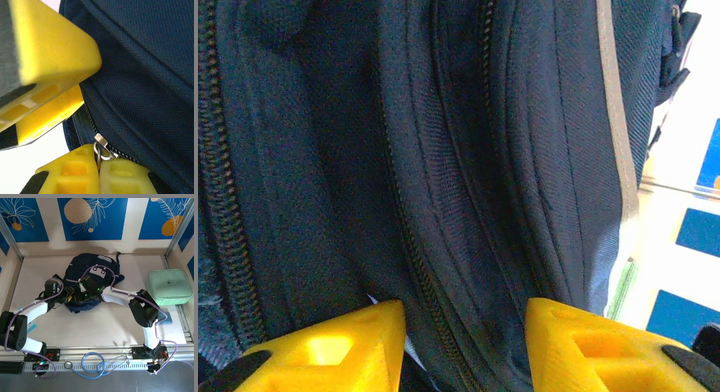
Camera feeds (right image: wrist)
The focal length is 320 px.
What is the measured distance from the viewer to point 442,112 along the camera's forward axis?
8.0 cm

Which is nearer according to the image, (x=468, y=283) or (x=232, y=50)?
(x=232, y=50)

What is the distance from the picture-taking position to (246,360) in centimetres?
6.3

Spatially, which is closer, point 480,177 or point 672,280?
point 480,177

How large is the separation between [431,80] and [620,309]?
1.798 ft

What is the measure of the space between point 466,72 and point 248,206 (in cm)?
6.0

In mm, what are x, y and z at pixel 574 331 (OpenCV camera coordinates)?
(26, 30, 71)

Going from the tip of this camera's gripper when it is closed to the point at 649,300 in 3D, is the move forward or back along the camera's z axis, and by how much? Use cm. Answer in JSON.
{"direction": "forward", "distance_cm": 62.0}

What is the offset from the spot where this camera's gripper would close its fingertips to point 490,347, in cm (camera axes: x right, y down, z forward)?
(0.8, 1.2, 0.4)

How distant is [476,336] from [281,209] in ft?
0.20

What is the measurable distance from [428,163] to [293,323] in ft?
0.17

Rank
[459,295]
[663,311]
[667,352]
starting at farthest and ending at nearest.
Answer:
[663,311]
[459,295]
[667,352]

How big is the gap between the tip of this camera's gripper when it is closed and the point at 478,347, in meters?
0.01

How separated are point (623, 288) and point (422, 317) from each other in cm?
52.3

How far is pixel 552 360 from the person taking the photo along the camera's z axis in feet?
0.22

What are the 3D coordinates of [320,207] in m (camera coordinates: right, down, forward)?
(-0.035, 0.003, 0.081)

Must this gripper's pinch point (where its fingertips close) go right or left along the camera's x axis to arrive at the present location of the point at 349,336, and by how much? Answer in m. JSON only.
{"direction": "left", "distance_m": 0.026}

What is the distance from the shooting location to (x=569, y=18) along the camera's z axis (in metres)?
0.09

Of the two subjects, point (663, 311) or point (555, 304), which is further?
point (663, 311)

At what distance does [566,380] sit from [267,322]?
0.227 ft

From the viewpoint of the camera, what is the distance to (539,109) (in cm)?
8.3

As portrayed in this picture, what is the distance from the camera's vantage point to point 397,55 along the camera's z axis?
2.72 inches

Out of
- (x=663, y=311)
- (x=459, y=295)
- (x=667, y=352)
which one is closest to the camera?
(x=667, y=352)

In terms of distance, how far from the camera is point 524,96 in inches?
3.15

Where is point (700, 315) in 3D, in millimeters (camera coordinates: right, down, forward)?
(505, 250, 666)

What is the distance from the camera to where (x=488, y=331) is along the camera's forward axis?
9.6 centimetres

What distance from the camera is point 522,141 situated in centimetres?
8.3
